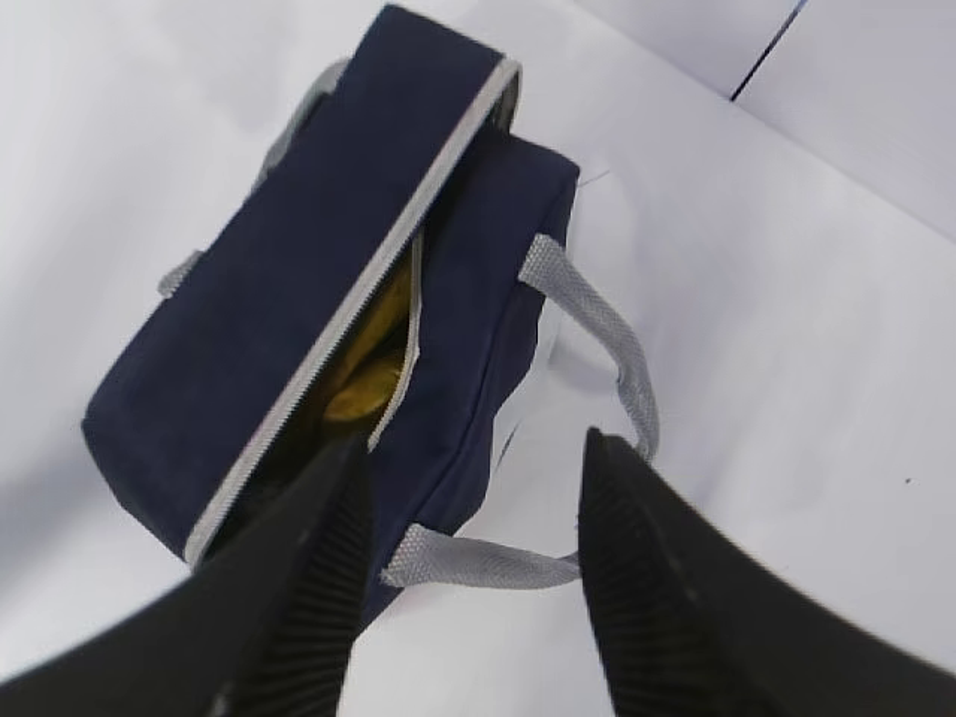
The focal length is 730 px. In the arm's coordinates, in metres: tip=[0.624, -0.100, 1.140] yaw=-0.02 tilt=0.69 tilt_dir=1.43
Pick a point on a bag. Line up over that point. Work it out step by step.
Bag: pixel (366, 298)
Going straight down, the gripper lands at: (429, 506)
Offset right in the image ≈ -0.022 m
Offset up in the image ≈ 0.072 m
Image right, in the arm's axes = (cos(yaw), sin(yaw)) = (cos(-0.02), sin(-0.02)) = (1.000, -0.020)
Image up, in the arm's axes = (-sin(yaw), cos(yaw)) = (0.020, 1.000)
Move = offset right × image right + offset up × image up = -0.022 × (1.000, -0.020) + 0.072 × (0.020, 1.000) = (-0.021, 0.072) m
Goal = tip + move = (0.624, -0.100) + (-0.021, 0.072) = (0.603, -0.028) m
Length of the move = √((-0.021)² + 0.072²) = 0.075 m
Lined up already (within 0.02 m)? 0.075 ≥ 0.02, so no
